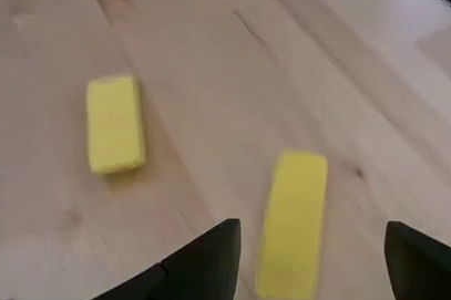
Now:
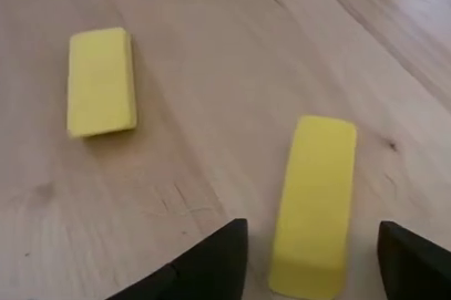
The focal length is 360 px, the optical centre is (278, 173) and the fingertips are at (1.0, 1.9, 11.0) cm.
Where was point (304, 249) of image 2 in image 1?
[285, 260]
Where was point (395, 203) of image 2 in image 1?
[360, 221]
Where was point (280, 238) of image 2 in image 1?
[264, 251]
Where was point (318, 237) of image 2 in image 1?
[295, 252]
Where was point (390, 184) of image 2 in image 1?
[356, 206]
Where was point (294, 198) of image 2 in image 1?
[276, 218]
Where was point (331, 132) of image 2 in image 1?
[307, 164]
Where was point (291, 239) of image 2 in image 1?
[274, 252]
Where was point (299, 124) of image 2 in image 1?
[281, 158]
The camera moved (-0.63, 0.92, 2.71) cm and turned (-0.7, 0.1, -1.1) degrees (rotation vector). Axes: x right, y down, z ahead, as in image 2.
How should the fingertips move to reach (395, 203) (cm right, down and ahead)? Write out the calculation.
In image 1: (360, 221)
Lens distortion: small
With the camera's turn undone = (360, 221) rotated by (0.7, -0.1, 1.1) degrees = (358, 218)
Shift in x = 358 - 395 = -37 px
Pixels from centre = 358 - 278 = 80 px
Depth = (focal length × move right - pixels from centre × move ahead) / shift = (360 × (-0.63) - 80 × 2.71) / (-37) = (-226.8 - 216.8) / (-37) = -443.6 / (-37) = 12.0 cm
Right of the camera = (x - centre x) × depth / focal length = (395 - 278) × 12.0 / 360 = 3.9 cm
Down from the camera = (y - centre y) × depth / focal length = (203 - 173) × 12.0 / 360 = 1.0 cm
From the fingertips = (right, down, depth) - fingertips = (3.9, 1.0, 12.0) - (1.0, 1.9, 11.0) = (2.9, -0.9, 1.0) cm
Between the fingers? maybe
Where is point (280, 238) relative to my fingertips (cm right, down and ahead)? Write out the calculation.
In image 1: (264, 251)
Lens distortion: small
With the camera's turn undone = (264, 251) rotated by (0.7, -0.1, 1.1) degrees = (262, 246)
Shift in x = 262 - 280 = -18 px
Pixels from centre = 262 - 278 = -16 px
Depth = (focal length × move right - pixels from centre × move ahead) / shift = (360 × (-0.63) - (-16) × 2.71) / (-18) = (-226.8 - (-43.36)) / (-18) = -183.44 / (-18) = 10.2 cm
Right of the camera = (x - centre x) × depth / focal length = (280 - 278) × 10.2 / 360 = 0.1 cm
Down from the camera = (y - centre y) × depth / focal length = (238 - 173) × 10.2 / 360 = 1.8 cm
From the fingertips = (right, down, depth) - fingertips = (0.1, 1.8, 10.2) - (1.0, 1.9, 11.0) = (-0.9, -0.1, -0.8) cm
Between the fingers? yes
